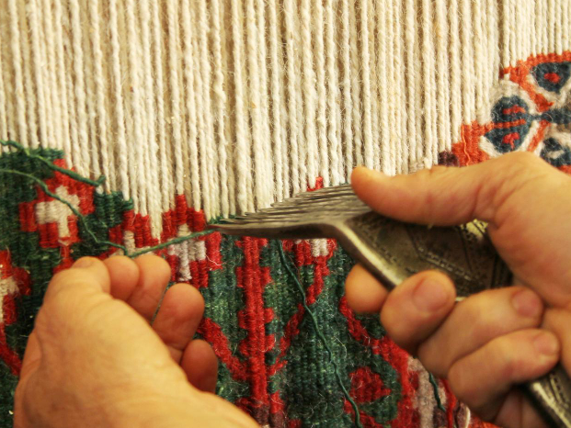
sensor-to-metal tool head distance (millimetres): 244
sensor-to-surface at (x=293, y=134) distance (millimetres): 300
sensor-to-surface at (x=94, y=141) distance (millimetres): 281
